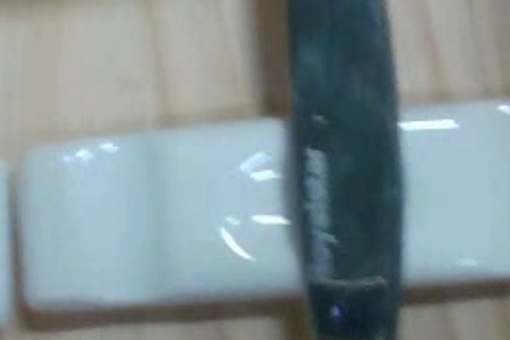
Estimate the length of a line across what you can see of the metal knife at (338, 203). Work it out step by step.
Real span ≈ 1.9 cm
Endpoints: (292, 206), (403, 201)
Span in the image = √((403 − 292)² + (206 − 201)²) = 111 px
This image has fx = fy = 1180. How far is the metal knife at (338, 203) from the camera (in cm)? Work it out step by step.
Distance = focal length × real span ÷ span in the image = 1180 × 1.9 ÷ 111 = 20.2 cm
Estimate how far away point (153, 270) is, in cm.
21.2
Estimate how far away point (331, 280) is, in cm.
20.7
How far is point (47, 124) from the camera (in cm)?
22.4
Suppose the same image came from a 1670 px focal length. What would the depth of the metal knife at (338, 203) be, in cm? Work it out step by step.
Distance = focal length × real span ÷ span in the image = 1670 × 1.9 ÷ 111 = 28.6 cm
